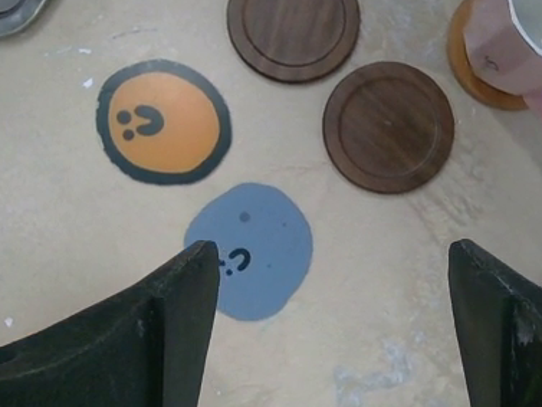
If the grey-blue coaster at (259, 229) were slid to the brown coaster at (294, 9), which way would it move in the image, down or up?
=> up
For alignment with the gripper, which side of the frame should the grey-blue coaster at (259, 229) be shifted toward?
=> right
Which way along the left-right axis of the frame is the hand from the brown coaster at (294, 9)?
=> right
